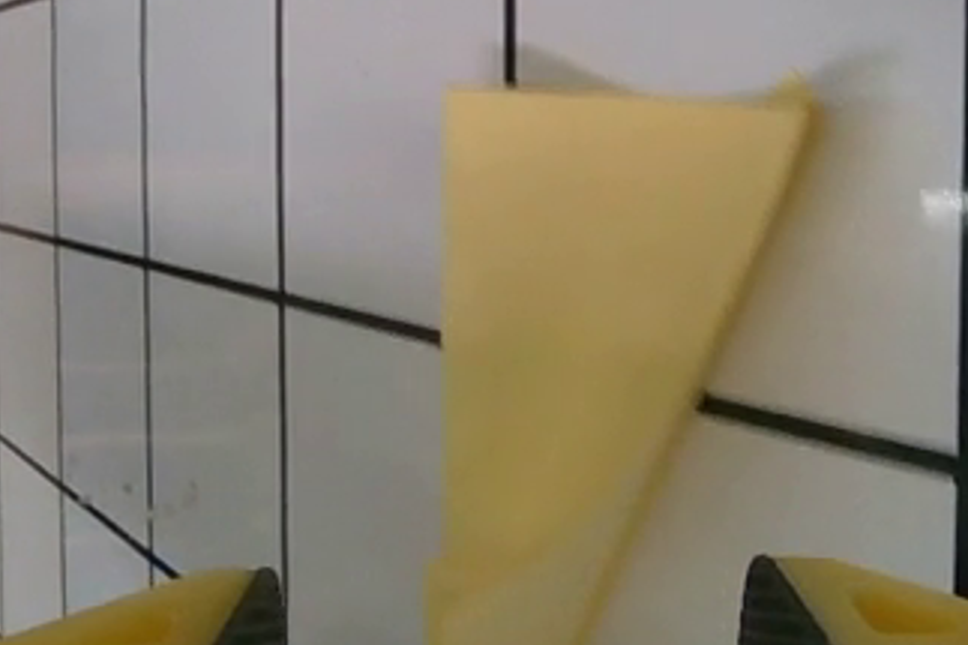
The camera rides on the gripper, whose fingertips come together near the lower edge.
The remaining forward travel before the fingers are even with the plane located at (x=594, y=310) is 114 mm.
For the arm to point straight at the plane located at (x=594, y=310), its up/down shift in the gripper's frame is 43 mm down.
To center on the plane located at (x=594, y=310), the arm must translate right.
